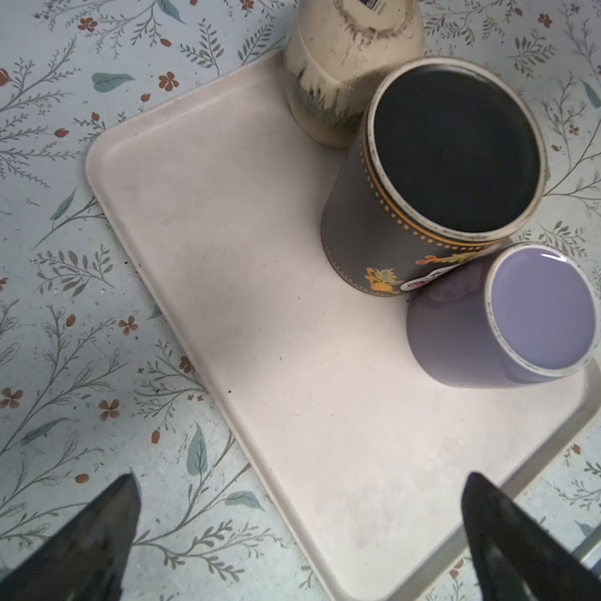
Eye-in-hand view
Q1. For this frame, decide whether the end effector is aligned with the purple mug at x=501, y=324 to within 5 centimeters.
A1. no

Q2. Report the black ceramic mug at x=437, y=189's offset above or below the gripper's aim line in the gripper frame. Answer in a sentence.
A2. That's 5.8 centimeters up, gripper frame.

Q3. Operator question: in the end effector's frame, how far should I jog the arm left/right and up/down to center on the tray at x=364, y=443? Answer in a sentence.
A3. It's 4.8 centimeters right and 11.2 centimeters down in the gripper's frame.

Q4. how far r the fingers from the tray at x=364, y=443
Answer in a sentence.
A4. The gap is 16.7 centimeters.

